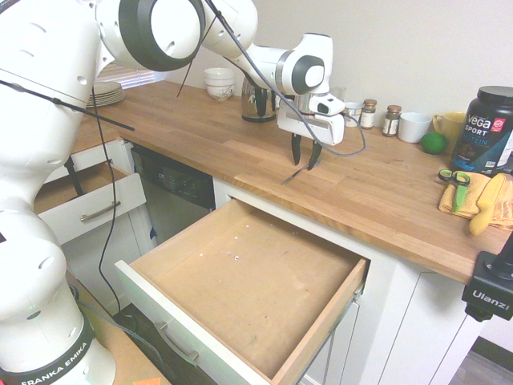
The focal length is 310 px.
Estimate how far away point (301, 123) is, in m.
0.85
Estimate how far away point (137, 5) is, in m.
0.34
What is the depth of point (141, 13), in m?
0.34
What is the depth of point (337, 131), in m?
0.78
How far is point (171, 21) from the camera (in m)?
0.35
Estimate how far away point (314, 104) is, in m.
0.77
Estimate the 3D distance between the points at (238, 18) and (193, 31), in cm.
14.7
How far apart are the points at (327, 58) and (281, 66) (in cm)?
12.8
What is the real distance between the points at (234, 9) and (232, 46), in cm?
6.1
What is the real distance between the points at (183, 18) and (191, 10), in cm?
1.9
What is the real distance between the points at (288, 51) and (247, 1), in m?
0.22
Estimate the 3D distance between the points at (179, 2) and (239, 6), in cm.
15.8
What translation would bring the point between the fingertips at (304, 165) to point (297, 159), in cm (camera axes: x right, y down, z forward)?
-2.0, -2.0, 0.7
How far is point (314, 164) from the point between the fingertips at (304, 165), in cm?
3.9
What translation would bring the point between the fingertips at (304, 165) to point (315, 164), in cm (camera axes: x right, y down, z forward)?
2.5, -0.2, -3.1
